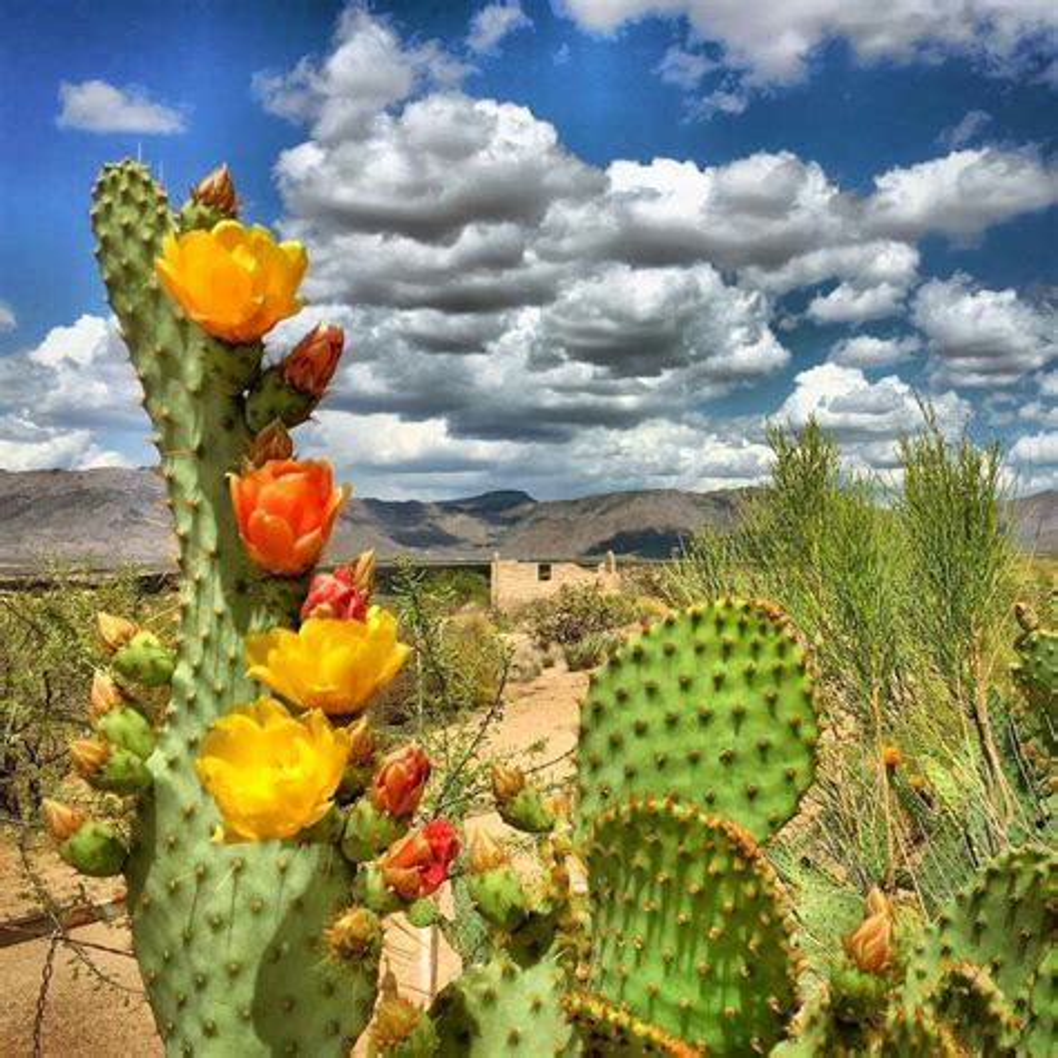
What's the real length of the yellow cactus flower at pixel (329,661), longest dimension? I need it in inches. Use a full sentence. The overall length of the yellow cactus flower at pixel (329,661) works out to 2.9 in.
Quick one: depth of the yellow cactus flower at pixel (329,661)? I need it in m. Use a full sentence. From where the picture was taken, the yellow cactus flower at pixel (329,661) is about 0.816 m away.
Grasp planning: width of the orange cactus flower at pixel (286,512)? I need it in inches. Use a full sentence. Measured across, the orange cactus flower at pixel (286,512) comes to 2.2 in.
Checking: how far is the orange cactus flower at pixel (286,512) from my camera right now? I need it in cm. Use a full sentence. From the viewpoint of this photo, the orange cactus flower at pixel (286,512) is 83.8 cm away.
